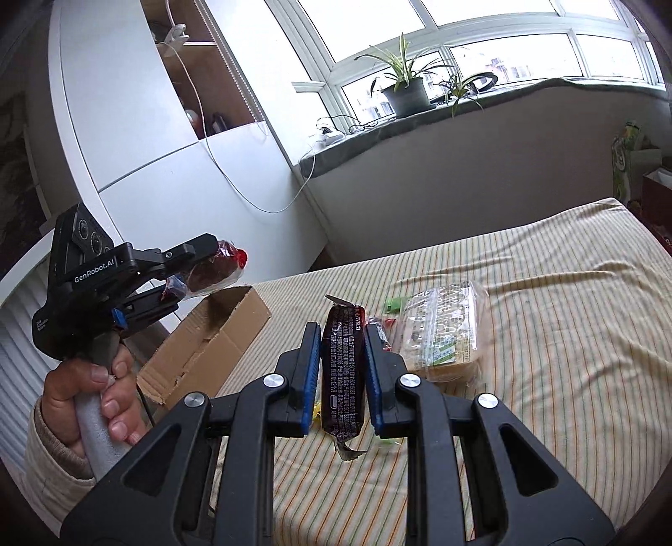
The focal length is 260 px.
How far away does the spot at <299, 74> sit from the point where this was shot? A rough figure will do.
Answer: 116 cm
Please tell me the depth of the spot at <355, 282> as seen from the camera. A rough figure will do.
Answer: 41 cm
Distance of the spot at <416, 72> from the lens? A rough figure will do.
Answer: 60 cm
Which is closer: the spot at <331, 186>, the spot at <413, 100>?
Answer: The spot at <413, 100>
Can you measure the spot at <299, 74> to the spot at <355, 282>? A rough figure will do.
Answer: 134 cm
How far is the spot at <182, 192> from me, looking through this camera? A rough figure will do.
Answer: 51 cm
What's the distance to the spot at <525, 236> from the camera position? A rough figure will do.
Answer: 30 cm
